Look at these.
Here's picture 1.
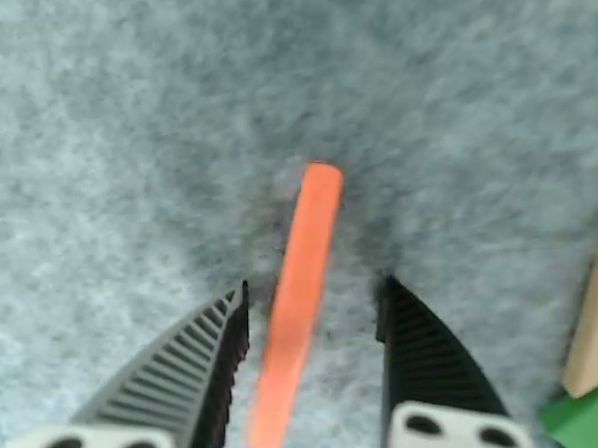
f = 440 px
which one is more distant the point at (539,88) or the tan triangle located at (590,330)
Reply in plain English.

The farther one is the tan triangle located at (590,330).

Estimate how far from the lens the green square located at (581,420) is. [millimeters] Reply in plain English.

Somewhere near 124 millimeters.

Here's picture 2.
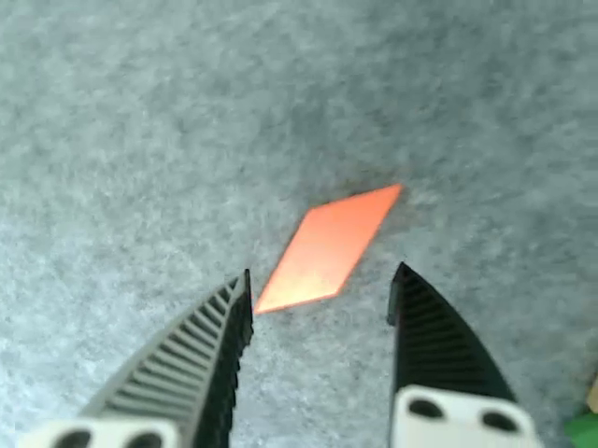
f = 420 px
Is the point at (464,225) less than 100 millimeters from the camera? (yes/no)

no

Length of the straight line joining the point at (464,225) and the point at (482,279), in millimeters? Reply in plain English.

approx 24 millimeters

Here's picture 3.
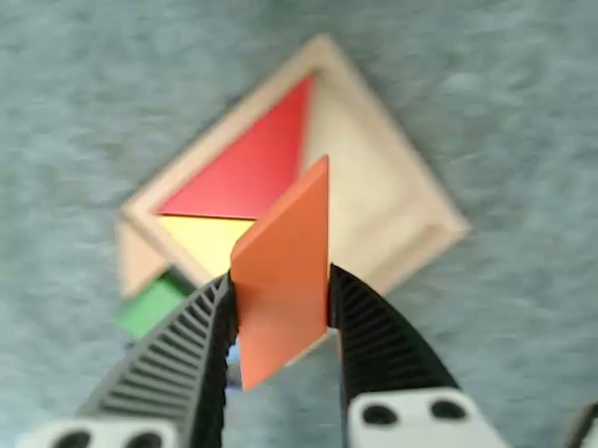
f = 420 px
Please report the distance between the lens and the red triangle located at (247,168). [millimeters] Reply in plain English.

It's roughly 202 millimeters from the lens.

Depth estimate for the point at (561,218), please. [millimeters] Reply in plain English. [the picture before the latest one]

The camera is 164 millimeters from the point at (561,218).

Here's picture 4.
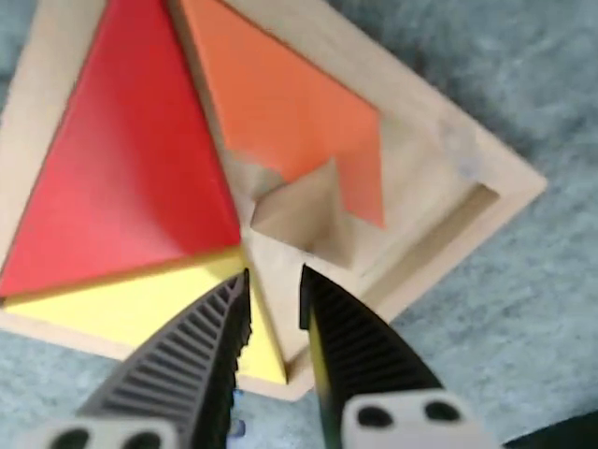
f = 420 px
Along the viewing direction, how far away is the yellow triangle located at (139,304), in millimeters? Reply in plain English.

130 millimeters from the camera.

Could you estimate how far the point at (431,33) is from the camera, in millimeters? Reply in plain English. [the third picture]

It's about 190 millimeters away.

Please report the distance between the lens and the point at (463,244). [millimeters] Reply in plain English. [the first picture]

110 millimeters from the camera.

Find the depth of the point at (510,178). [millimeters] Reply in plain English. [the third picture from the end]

162 millimeters from the camera.

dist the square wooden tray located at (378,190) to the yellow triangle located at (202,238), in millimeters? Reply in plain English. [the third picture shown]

Roughly 93 millimeters in a straight line.

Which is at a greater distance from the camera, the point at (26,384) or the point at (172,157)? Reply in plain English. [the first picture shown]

The point at (26,384), I'd say.

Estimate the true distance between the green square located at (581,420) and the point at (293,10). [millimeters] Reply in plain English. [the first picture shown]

It comes to 131 millimeters.

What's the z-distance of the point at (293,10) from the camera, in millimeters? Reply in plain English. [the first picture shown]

Maybe 83 millimeters.

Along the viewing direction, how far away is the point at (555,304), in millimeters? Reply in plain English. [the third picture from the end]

About 171 millimeters.

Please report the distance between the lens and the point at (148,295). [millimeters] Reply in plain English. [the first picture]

113 millimeters or so.

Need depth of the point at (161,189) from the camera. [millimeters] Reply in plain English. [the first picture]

The depth is 100 millimeters.

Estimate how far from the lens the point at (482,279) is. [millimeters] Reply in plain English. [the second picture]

It's 173 millimeters away.

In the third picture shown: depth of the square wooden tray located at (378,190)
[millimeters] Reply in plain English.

213 millimeters or so.

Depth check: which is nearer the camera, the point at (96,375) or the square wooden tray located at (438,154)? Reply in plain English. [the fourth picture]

The square wooden tray located at (438,154) sits closer.

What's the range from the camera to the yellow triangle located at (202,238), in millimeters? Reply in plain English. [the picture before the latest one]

Around 217 millimeters.

